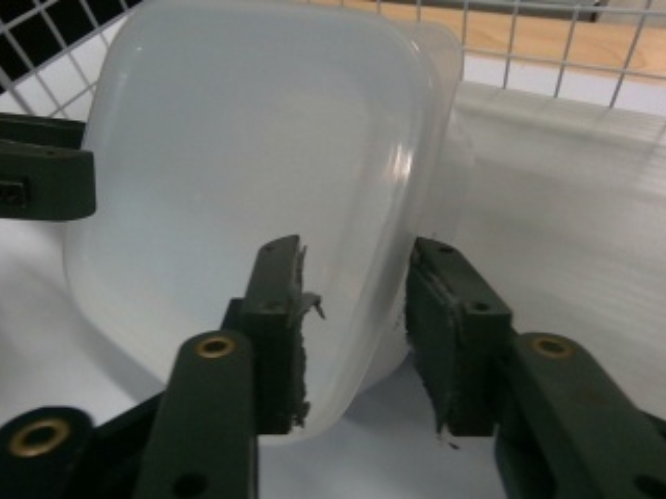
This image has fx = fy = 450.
Operator: I'd like to know the distance between the point at (267, 323) and the container @ (242, 156).
Robot: 3.1 in.
Operator: Looking at this photo, what's the depth of the container @ (242, 156)?
Robot: 5.4 in.
Operator: Say whether the point at (296, 165) sits closer to the lens than the point at (207, 32) does.
Robot: Yes.
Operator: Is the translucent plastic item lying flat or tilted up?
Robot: Tilted up
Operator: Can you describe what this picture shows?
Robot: A black robotic gripper with worn finger pads is positioned around the edge of a translucent plastic container, with a wire mesh behind it.
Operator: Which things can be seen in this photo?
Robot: Translucent plastic container, black gripper parts, wire mesh
